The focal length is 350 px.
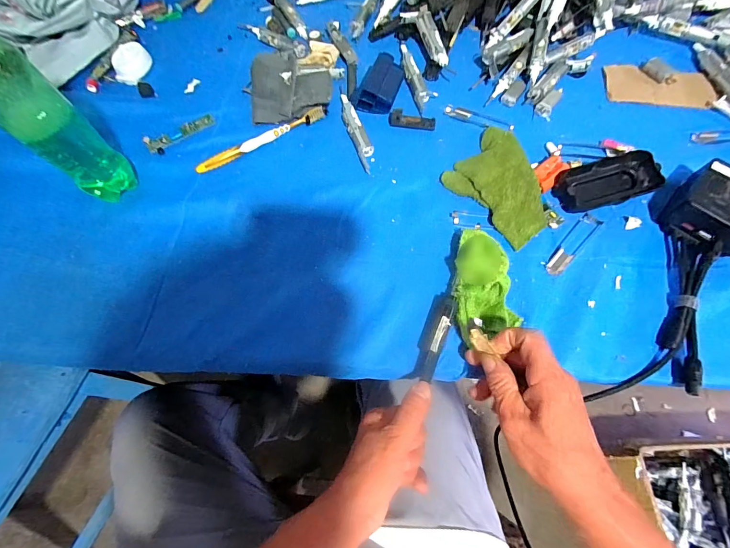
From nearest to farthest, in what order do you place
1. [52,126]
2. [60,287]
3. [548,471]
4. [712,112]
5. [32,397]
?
1. [548,471]
2. [52,126]
3. [60,287]
4. [712,112]
5. [32,397]

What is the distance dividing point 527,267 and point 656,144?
0.252m

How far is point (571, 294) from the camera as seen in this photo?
37.4 cm

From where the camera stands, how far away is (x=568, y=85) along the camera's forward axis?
48.1 cm

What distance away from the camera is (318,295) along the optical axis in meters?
0.388

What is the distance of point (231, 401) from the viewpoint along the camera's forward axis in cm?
58.0

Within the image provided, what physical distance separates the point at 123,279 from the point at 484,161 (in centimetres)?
44.2

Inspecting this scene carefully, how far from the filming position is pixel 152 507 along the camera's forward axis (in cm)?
41.1

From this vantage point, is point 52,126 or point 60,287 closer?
point 52,126

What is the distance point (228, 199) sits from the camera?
436 millimetres

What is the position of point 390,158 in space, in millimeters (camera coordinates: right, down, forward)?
(32, -147, 452)

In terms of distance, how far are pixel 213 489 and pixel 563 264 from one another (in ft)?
1.611

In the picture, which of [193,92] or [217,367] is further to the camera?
[193,92]

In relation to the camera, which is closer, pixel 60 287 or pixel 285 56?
pixel 60 287

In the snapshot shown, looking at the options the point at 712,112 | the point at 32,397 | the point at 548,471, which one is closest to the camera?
the point at 548,471

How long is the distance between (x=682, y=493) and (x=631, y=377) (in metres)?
0.685

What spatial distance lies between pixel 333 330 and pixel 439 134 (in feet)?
0.952

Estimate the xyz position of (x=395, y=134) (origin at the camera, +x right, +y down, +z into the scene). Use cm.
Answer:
(4.0, -18.5, 46.8)

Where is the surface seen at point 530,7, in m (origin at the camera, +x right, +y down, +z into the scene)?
(0.228, -0.366, 0.489)

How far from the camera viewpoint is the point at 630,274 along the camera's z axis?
0.379 metres

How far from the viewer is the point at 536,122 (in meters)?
0.466

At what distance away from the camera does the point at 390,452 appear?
29.3 centimetres

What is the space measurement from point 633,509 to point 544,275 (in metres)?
0.214
